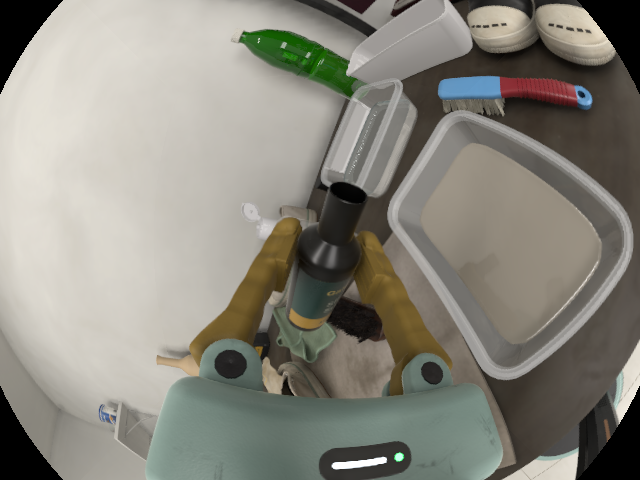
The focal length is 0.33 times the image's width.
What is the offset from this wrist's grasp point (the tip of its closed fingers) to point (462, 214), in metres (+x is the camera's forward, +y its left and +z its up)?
(0.015, -0.117, 0.025)

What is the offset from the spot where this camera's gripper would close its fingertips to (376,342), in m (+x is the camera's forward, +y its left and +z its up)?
(0.101, -0.067, -0.124)

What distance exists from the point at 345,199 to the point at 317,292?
2.14 inches

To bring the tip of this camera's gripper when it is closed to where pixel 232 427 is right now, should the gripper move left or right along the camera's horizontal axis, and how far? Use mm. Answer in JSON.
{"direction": "left", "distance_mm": 20}

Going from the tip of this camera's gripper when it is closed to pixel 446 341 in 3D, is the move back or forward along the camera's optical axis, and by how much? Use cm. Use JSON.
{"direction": "forward", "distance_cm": 2.1}

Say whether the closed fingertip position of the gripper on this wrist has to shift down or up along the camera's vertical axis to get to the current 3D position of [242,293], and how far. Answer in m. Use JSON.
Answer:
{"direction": "down", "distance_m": 0.017}

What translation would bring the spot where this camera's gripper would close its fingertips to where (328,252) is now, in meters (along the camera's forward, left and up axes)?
(-0.032, 0.000, -0.003)

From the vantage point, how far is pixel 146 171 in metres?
0.348

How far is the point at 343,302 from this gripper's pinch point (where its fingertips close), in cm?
15.0

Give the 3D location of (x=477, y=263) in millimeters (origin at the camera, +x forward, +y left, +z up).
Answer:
(132, -122, -18)

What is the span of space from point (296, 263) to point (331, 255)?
24mm

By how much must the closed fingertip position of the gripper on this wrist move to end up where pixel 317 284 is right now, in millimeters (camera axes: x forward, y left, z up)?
(-22, 5, -21)

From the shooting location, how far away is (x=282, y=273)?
9.9 centimetres

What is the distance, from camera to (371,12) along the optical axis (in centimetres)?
34.8

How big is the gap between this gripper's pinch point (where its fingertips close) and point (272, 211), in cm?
39.4

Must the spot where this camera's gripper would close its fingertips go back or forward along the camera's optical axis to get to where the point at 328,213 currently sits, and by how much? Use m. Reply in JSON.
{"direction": "back", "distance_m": 0.041}

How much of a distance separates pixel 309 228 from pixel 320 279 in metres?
0.028

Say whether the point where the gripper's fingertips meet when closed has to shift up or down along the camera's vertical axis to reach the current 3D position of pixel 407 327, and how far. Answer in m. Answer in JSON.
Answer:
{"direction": "down", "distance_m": 0.033}

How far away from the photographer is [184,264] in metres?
0.465

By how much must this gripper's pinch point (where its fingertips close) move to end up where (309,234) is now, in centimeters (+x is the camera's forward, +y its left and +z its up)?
(-2.5, 0.9, 0.6)
